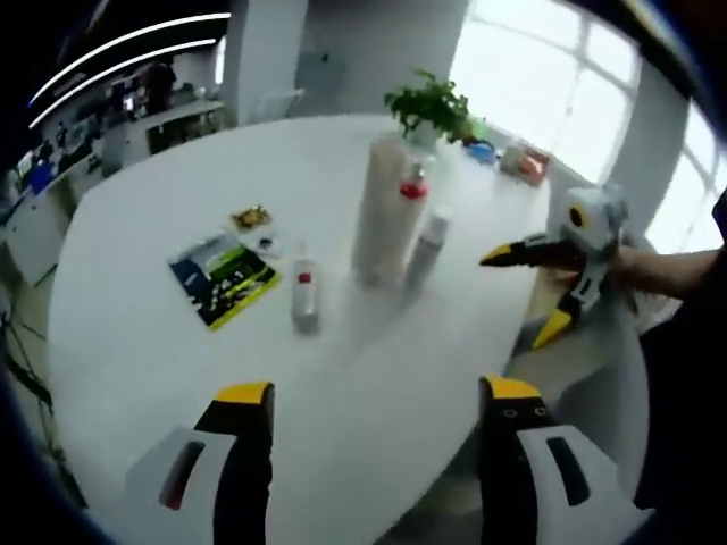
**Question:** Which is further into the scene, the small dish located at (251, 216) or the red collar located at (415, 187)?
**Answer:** The small dish is more distant.

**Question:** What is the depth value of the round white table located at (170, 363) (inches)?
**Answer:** The round white table located at (170, 363) sits about 7.4 inches away.

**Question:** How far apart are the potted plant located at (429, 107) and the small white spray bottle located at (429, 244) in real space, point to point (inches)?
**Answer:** That's roughly 30.7 inches.

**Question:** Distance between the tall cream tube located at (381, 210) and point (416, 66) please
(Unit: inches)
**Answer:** Somewhere around 106.7 inches.

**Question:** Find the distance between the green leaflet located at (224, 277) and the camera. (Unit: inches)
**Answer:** 11.1 inches or so.

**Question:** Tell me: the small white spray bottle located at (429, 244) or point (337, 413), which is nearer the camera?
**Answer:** The closer one is point (337, 413).

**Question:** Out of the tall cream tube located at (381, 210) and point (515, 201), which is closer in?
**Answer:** The tall cream tube located at (381, 210) sits closer.

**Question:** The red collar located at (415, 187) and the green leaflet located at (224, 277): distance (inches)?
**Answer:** I get 10.6 inches.

